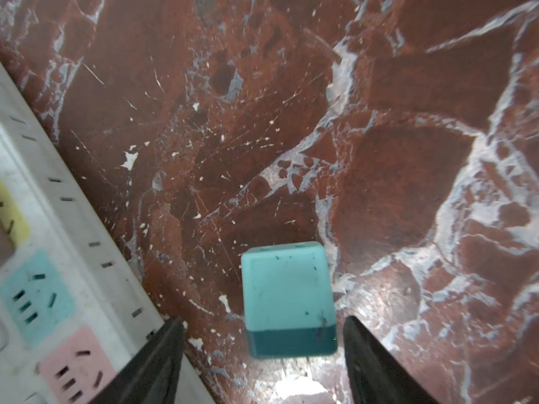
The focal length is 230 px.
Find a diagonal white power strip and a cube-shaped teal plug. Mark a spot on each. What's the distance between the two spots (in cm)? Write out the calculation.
Diagonal white power strip: at (81, 251), depth: about 11.5 cm
Cube-shaped teal plug: at (287, 297), depth: about 10.2 cm
Difference in the image plane: about 10.5 cm
Depth difference = 11.5 - 10.2 = 1.3 cm
Straight-line distance = sqrt(difference in the image plane^2 + depth difference^2) = sqrt(10.5^2 + 1.3^2) = 10.6 cm
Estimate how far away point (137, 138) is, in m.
0.141
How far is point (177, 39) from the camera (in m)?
0.140
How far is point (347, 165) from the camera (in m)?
0.125
